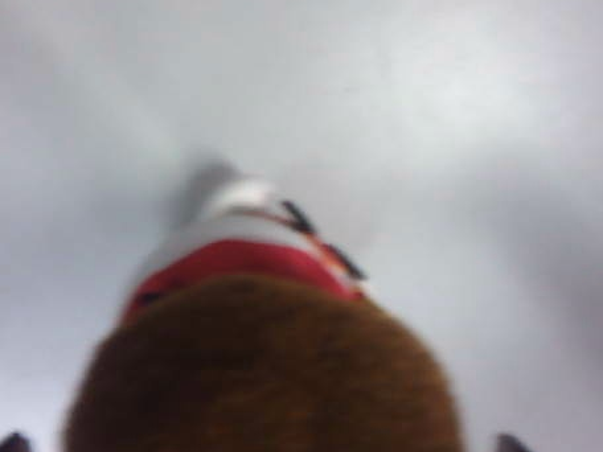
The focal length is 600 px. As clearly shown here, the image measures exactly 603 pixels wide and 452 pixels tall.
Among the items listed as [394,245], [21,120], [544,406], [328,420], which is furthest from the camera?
[544,406]

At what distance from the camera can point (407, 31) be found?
0.150 meters

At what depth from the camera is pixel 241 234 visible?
12.7 centimetres

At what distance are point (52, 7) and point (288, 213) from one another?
7.4 centimetres

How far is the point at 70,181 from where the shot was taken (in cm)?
14.7

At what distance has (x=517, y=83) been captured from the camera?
0.517 ft

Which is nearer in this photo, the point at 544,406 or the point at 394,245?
the point at 394,245

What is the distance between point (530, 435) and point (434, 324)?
5.2 cm

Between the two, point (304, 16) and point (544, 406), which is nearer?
point (304, 16)

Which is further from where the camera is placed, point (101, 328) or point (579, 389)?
point (579, 389)

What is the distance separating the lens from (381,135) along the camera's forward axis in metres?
0.156

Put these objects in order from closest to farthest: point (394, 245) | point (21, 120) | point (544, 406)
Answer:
1. point (21, 120)
2. point (394, 245)
3. point (544, 406)

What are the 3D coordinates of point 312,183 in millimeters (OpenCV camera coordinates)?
(3, -11, 157)

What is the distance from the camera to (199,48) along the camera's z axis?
14.3 centimetres

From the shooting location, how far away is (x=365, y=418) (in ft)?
0.257

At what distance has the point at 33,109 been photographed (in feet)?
0.465

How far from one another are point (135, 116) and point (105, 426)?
0.281 feet

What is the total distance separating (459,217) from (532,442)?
7.9 centimetres

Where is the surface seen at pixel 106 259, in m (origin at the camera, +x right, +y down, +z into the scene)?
(-0.049, 0.008, 0.154)

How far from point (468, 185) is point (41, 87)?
4.36 inches

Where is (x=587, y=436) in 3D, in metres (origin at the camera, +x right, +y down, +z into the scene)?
(0.091, 0.067, 0.192)

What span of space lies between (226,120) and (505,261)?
8.8 cm

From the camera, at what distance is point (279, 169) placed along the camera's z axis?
154 millimetres
